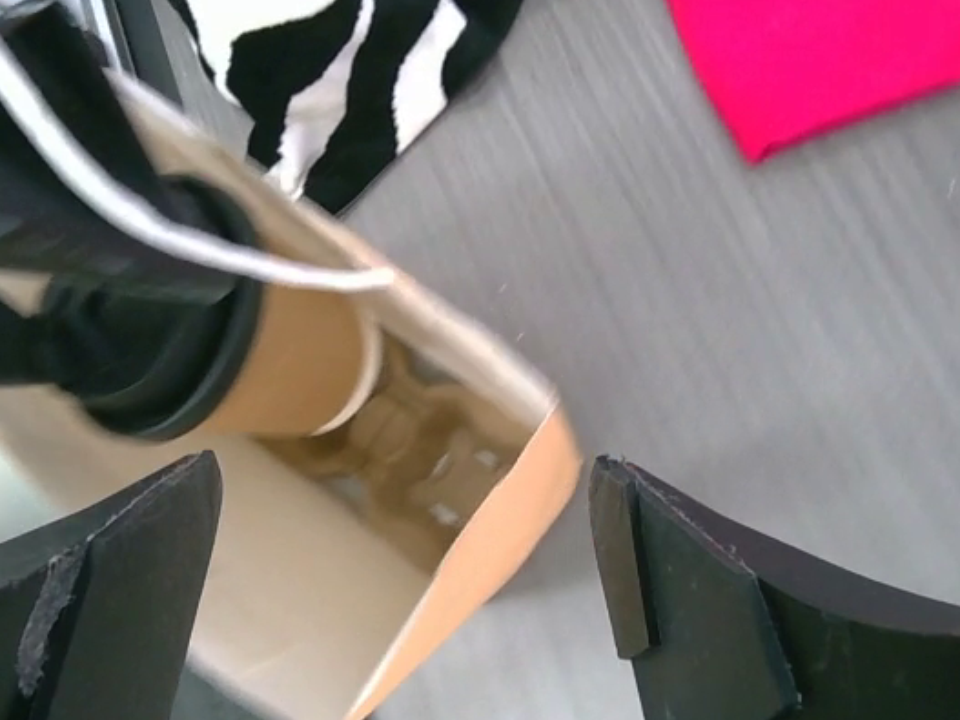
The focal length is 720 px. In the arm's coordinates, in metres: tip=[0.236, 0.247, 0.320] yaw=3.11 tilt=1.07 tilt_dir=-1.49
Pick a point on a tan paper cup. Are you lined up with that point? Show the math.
Tan paper cup: pixel (297, 367)
Spot straight below the gripper: (515, 507)
Gap right in the image: about -0.055 m
Gap up in the image: about 0.042 m
Image right, in the arm's axes = (cos(yaw), sin(yaw)) = (cos(3.11), sin(3.11)) = (-1.000, 0.032)
Image up, in the arm's axes = (-sin(yaw), cos(yaw)) = (-0.032, -1.000)
Move = gap right * image right + gap up * image up = -0.055 * (-1.000, 0.032) + 0.042 * (-0.032, -1.000) = (0.054, -0.044) m
New position = tip + move = (0.236, 0.247) + (0.054, -0.044) = (0.290, 0.203) m
Distance to move = sqrt(0.054^2 + (-0.044)^2) = 0.070 m
Lined up (within 0.02 m)? 0.070 >= 0.02, so no
